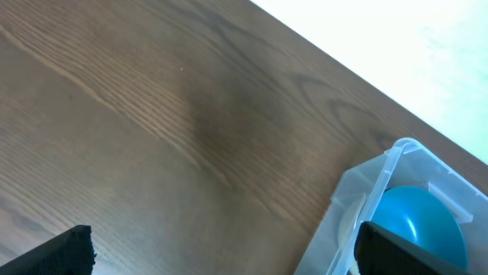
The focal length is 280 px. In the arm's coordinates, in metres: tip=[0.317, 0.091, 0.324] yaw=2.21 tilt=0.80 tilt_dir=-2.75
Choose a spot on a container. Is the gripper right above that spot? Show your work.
Container: pixel (407, 165)
Going straight down, the gripper lands at: (160, 230)
Error right in the image ≈ 0.348 m
Error up in the image ≈ 0.095 m
Image right, in the arm's axes = (cos(yaw), sin(yaw)) = (cos(2.21), sin(2.21)) = (-0.597, 0.803)
Image up, in the arm's axes = (-sin(yaw), cos(yaw)) = (-0.803, -0.597)
Move = error right · image right + error up · image up = 0.348 · (-0.597, 0.803) + 0.095 · (-0.803, -0.597) = (-0.284, 0.223) m
New position = tip + move = (0.317, 0.091) + (-0.284, 0.223) = (0.033, 0.314) m
Length of the move = √((-0.284)² + 0.223²) = 0.361 m
Lined up (within 0.02 m)? 0.361 ≥ 0.02, so no
